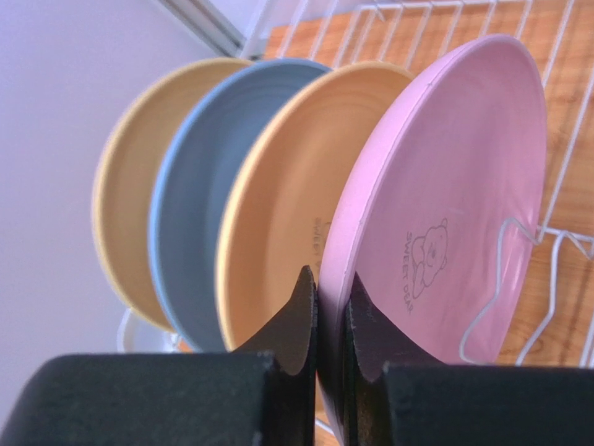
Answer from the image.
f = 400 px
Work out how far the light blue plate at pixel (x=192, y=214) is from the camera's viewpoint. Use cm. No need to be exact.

20

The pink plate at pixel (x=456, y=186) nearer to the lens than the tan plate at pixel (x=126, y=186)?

Yes.

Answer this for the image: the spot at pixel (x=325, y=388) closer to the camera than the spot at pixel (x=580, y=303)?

Yes.

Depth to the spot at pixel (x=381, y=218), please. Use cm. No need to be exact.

14

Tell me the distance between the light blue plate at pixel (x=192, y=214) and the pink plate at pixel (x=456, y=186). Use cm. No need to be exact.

12

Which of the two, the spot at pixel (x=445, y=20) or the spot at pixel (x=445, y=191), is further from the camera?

spot at pixel (x=445, y=20)

